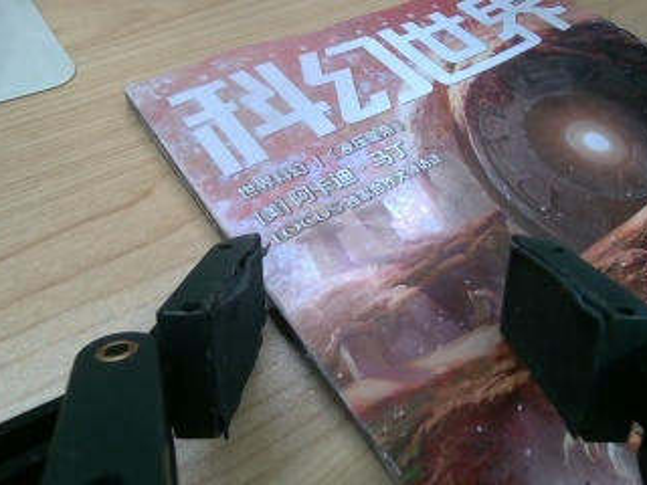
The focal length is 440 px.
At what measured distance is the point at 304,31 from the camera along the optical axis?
18.4cm

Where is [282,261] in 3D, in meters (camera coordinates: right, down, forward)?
(-0.010, 0.005, 0.112)

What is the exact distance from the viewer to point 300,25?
0.186 metres

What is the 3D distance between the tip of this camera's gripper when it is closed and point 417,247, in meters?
0.013

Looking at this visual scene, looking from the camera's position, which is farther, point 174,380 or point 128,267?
point 128,267

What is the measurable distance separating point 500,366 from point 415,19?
0.148 meters

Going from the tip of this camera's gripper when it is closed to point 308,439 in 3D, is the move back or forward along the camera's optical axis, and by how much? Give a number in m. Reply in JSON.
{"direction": "back", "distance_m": 0.020}

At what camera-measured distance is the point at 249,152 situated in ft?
0.434

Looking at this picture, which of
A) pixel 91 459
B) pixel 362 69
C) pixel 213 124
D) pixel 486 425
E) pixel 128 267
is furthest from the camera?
pixel 362 69

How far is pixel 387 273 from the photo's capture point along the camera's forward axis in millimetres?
111

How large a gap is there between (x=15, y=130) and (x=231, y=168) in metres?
0.070

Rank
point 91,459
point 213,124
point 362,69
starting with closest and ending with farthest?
point 91,459, point 213,124, point 362,69

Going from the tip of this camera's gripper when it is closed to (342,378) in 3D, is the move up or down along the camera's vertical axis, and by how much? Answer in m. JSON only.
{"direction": "down", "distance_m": 0.022}

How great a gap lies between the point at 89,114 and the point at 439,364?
132 millimetres

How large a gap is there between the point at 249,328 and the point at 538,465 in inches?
2.55

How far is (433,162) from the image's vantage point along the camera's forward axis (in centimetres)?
13.5

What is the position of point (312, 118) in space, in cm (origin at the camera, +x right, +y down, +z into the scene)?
(-0.3, -4.0, 14.3)

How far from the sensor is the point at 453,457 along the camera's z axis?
88 millimetres

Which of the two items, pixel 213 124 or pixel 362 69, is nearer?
pixel 213 124

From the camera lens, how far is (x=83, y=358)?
0.063 meters

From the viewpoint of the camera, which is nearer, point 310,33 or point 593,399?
point 593,399

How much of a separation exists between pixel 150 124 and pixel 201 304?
89mm

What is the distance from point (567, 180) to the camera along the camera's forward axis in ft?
0.438

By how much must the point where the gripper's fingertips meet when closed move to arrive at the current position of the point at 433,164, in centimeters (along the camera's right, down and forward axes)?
(2.0, -3.2, 2.1)

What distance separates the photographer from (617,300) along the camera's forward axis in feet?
0.218

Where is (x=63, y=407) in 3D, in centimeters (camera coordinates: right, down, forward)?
(-3.2, 2.0, 5.5)

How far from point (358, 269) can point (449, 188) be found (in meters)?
0.040
